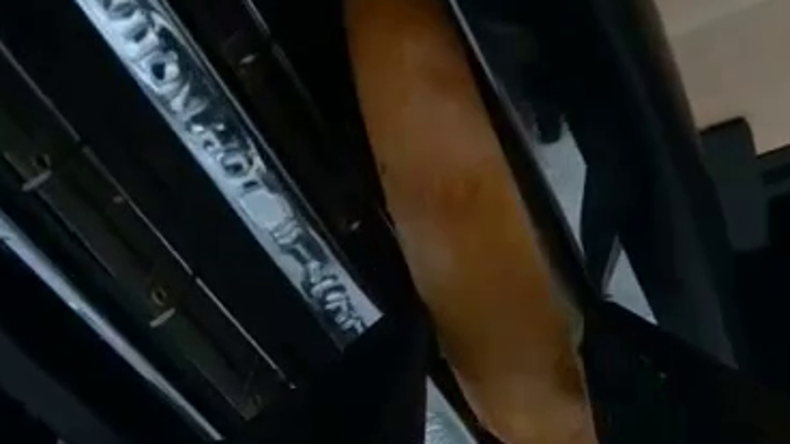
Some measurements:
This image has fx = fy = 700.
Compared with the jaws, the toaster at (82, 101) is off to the left.
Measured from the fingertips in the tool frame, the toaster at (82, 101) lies 7 cm left, 4 cm up and 1 cm forward.
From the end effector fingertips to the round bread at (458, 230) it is 2 cm.
